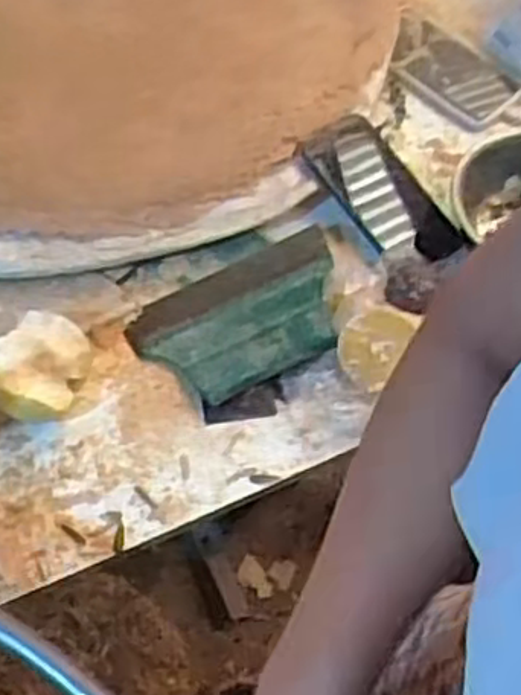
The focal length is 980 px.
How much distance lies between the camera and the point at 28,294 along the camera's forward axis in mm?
878

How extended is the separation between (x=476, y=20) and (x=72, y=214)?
49.8 cm

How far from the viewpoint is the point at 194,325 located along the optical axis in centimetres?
86.9

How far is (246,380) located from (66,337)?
154mm

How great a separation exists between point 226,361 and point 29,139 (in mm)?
285

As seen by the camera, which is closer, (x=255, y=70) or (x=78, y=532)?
(x=78, y=532)

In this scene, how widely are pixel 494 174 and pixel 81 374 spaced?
414 mm

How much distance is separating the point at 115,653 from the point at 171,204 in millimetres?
545

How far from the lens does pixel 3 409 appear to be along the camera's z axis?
0.80 metres

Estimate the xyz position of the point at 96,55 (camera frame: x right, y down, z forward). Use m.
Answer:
(-0.156, -0.274, 0.962)

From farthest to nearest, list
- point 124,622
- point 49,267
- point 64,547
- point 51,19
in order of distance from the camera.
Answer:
point 124,622
point 51,19
point 49,267
point 64,547

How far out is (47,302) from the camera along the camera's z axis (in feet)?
2.89

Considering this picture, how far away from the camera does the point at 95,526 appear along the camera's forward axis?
77.5cm

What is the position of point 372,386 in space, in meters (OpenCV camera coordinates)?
(0.092, 0.033, 0.810)

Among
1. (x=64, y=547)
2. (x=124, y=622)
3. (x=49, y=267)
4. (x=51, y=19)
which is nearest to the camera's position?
(x=64, y=547)

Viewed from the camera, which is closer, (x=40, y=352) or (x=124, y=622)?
(x=40, y=352)

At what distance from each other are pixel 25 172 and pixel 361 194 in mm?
331

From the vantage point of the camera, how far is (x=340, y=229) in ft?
3.04

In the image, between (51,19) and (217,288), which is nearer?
(217,288)

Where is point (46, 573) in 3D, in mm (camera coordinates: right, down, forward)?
(-168, 177, 748)

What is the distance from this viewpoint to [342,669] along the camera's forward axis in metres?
0.45

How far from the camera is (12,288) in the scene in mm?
878

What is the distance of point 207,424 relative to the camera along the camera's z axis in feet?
2.71
